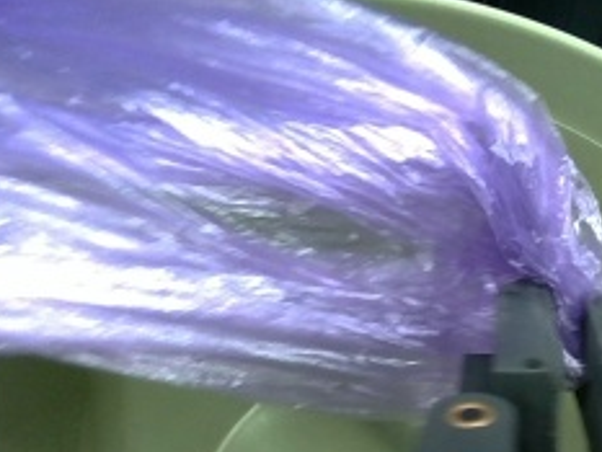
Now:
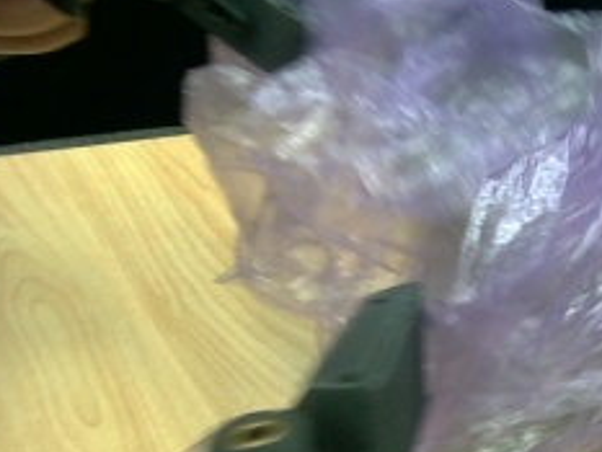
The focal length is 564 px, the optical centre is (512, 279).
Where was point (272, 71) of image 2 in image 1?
out of view
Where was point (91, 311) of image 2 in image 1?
out of view
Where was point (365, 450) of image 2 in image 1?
on the gripper
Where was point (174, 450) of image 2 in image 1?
out of view
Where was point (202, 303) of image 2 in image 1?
out of view
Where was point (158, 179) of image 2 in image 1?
out of view
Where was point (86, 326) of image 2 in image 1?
out of view
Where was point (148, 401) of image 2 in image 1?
out of view
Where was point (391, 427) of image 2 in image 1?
on the gripper
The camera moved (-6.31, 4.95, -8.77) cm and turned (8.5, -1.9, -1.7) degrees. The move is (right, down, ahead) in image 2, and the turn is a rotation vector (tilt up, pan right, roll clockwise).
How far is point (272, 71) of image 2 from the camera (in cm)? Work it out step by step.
In image 1: out of view, so can't triangulate
Depth by eye: about 18.8 cm
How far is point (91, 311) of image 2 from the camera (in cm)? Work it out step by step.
In image 1: out of view, so can't triangulate
Depth by eye: about 33.1 cm
